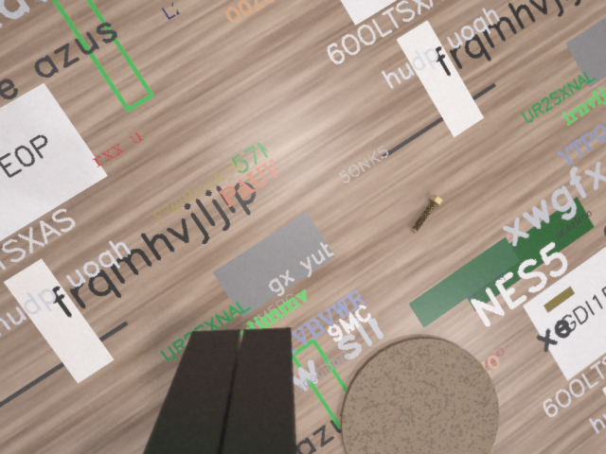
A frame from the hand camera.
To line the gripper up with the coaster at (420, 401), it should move 86 mm to the right and 100 mm down.
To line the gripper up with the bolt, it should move 90 mm to the right and 4 mm up.
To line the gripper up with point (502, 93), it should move 138 mm to the right and 68 mm up.
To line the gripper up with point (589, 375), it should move 195 mm to the right and 97 mm down.
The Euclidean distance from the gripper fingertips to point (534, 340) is 212 mm.
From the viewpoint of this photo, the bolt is 219 mm away.
